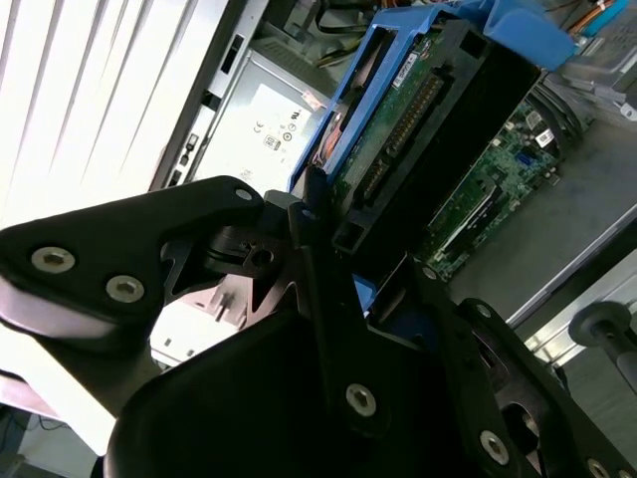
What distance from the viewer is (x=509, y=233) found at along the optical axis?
0.459 m

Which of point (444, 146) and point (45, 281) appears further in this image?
point (444, 146)

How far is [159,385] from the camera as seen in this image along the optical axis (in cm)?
6.1

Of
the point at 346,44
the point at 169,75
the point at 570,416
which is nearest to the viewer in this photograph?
the point at 570,416

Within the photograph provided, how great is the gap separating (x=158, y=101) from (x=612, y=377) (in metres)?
2.223

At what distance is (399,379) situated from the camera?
8.2cm

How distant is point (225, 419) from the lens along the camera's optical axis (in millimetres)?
60

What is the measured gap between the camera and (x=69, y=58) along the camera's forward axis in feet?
1.418

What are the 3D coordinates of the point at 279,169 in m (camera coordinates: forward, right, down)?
(0.315, -0.031, -0.054)

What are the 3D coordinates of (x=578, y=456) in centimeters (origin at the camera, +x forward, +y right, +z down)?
(8.1, 5.4, 4.5)

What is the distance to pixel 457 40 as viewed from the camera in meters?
0.101

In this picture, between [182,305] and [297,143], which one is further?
[182,305]

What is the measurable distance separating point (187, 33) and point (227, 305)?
346 mm

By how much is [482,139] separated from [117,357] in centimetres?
10.3

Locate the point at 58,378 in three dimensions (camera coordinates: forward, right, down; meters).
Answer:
(0.066, -0.044, 0.024)

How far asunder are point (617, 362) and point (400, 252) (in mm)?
550

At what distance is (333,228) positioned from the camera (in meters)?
0.127

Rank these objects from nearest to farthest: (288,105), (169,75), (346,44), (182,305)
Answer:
(288,105) → (346,44) → (169,75) → (182,305)

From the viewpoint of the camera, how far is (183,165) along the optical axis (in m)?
0.305

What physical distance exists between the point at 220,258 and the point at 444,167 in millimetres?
68

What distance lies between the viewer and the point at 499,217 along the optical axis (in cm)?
47.6

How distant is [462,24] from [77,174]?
1.732 ft

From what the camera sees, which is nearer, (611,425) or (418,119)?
(418,119)
